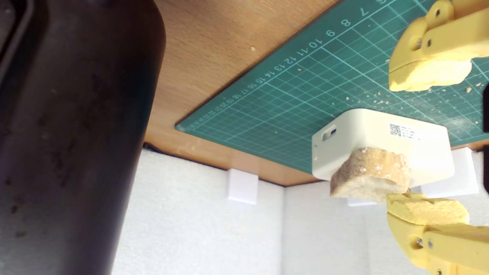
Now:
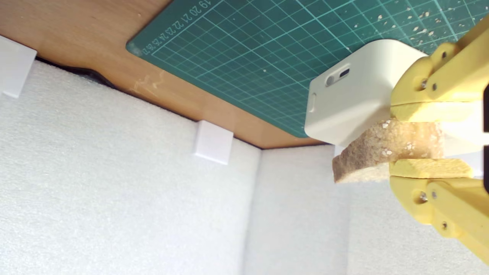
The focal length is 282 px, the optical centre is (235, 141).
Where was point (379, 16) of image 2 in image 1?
[347, 97]
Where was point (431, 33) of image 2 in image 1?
[387, 102]
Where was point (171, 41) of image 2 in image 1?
[207, 121]
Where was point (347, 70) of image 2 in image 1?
[335, 129]
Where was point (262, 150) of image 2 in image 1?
[285, 188]
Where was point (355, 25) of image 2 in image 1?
[332, 103]
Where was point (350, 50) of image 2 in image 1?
[334, 116]
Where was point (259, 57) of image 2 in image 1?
[271, 125]
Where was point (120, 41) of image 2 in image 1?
[170, 124]
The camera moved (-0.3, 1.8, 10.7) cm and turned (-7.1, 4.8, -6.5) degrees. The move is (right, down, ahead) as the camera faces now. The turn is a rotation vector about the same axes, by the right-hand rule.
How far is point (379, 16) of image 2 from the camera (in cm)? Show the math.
Match in image 1: (347, 97)
Lens distortion: small
Without the rotation = (347, 97) rotated by (7.1, -4.8, 6.5) degrees = (329, 74)
Disparity in y = 74 - 16 = 58 px
Pixels from centre = 74 - 141 = -67 px
Depth = (focal length * move down - pixels from centre * move ahead) / disparity = (282 * 1.8 - (-67) * 10.7) / 58 = (507.6 - (-716.9)) / 58 = 1224.5 / 58 = 21.1 cm
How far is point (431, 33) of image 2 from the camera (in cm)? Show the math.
Match in image 1: (387, 102)
Lens distortion: small
Without the rotation = (387, 102) rotated by (7.1, -4.8, 6.5) degrees = (366, 84)
Disparity in x = 366 - 431 = -65 px
Pixels from centre = 366 - 235 = 131 px
Depth = (focal length * move right - pixels from centre * move ahead) / disparity = (282 * (-0.3) - 131 * 10.7) / (-65) = (-84.6 - 1401.7) / (-65) = -1486.3 / (-65) = 22.9 cm
